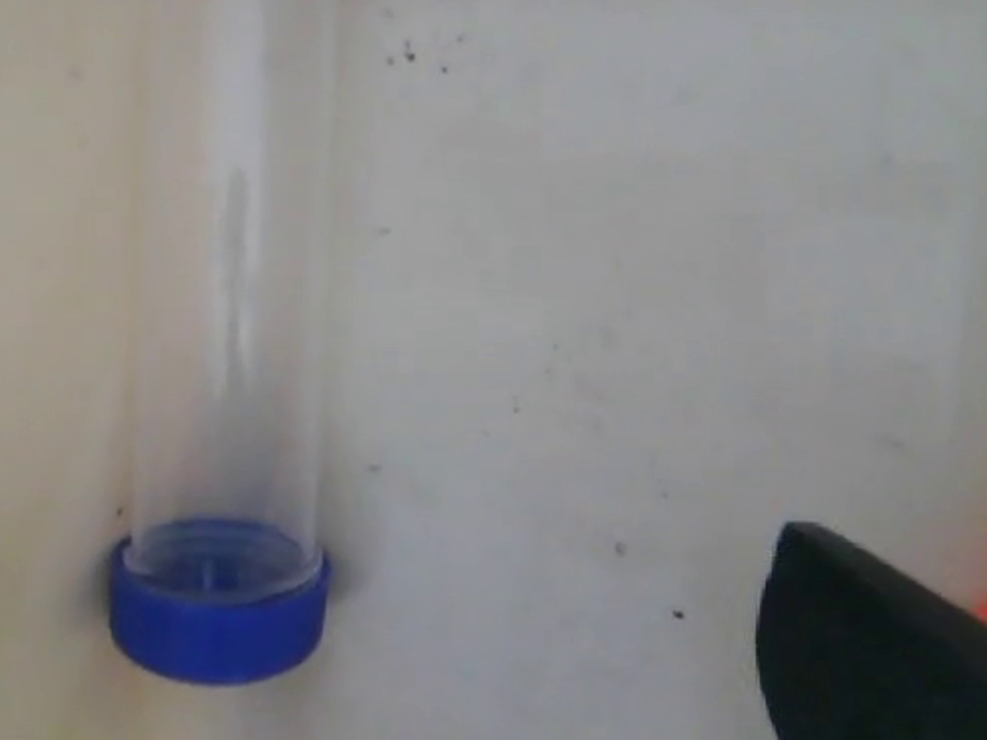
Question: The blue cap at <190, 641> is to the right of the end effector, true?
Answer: no

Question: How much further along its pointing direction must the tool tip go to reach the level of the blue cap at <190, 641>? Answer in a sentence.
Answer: In the pointing direction, the distance still to close between the jaws and the blue cap at <190, 641> is 0.015 m.

